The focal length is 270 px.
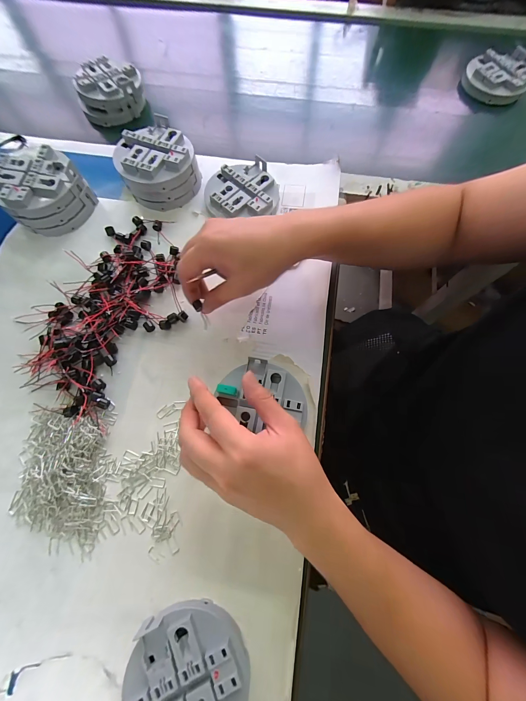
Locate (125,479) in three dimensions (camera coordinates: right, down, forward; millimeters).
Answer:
(-145, 136, 288)

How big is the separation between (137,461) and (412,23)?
0.906m

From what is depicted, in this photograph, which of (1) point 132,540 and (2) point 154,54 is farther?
(2) point 154,54

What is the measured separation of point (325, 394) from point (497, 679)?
24.9cm

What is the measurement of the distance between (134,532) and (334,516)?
0.200 metres

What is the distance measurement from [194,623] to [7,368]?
33.7 cm

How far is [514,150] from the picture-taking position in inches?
39.41

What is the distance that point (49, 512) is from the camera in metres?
0.275

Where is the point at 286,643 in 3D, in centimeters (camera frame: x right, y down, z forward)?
(2.1, 26.5, 24.6)

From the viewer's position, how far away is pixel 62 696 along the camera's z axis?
23.2 cm

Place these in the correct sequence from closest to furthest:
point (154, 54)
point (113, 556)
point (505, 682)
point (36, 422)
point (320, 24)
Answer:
point (505, 682) → point (113, 556) → point (36, 422) → point (320, 24) → point (154, 54)

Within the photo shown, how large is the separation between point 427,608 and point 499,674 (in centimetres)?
5.7

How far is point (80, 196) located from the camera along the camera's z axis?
0.368 meters

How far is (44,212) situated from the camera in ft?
1.141

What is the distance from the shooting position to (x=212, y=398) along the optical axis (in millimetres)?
235

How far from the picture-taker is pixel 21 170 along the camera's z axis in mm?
344

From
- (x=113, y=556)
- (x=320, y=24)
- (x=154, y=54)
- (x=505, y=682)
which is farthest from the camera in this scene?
(x=154, y=54)

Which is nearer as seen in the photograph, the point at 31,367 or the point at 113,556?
the point at 113,556

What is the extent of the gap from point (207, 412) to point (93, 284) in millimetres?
239

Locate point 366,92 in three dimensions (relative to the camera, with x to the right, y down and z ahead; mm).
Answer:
(243, -604, 638)

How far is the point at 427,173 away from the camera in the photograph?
106.5 cm

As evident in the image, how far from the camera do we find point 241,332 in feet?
1.107

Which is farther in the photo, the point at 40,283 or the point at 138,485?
the point at 40,283
